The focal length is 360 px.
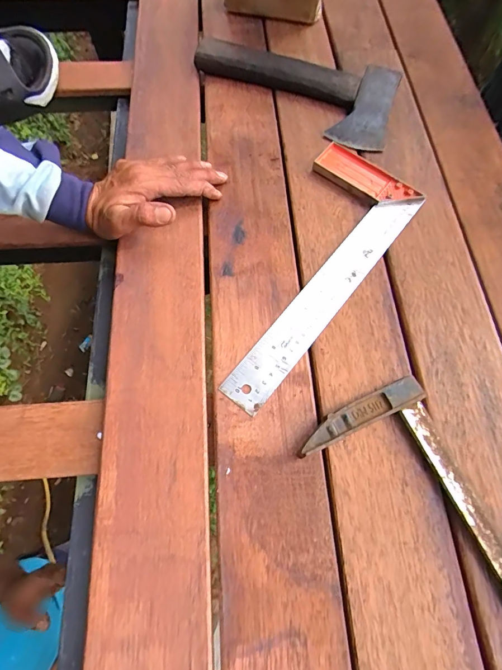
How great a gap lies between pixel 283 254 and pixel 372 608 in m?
0.31

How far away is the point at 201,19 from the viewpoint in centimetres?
55.5

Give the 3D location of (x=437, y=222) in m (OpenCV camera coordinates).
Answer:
(0.204, -0.123, 0.391)

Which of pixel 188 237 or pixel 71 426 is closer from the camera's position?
pixel 71 426

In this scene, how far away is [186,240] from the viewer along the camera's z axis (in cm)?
38.1

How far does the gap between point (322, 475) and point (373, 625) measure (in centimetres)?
10.4

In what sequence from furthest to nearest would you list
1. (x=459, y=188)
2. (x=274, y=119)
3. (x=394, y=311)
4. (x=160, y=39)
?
1. (x=160, y=39)
2. (x=274, y=119)
3. (x=459, y=188)
4. (x=394, y=311)

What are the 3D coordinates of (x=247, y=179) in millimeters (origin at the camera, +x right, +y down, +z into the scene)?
(-4, -178, 413)

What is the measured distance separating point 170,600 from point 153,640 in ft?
0.08

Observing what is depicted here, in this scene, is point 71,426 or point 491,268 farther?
point 491,268

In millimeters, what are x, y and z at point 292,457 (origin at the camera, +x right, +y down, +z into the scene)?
(34, 102, 298)

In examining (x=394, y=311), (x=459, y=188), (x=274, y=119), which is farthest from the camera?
(x=274, y=119)

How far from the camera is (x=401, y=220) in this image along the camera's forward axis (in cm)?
38.7

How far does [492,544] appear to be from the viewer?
0.871ft

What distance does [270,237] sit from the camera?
382mm

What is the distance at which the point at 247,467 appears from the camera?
296mm

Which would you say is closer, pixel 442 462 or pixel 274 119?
pixel 442 462

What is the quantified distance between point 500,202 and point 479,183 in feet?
0.10

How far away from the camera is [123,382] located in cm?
31.8

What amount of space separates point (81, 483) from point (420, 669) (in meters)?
0.29

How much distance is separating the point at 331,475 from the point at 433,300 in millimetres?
198

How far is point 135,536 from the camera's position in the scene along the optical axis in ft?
0.90

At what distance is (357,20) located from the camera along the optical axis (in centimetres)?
53.1
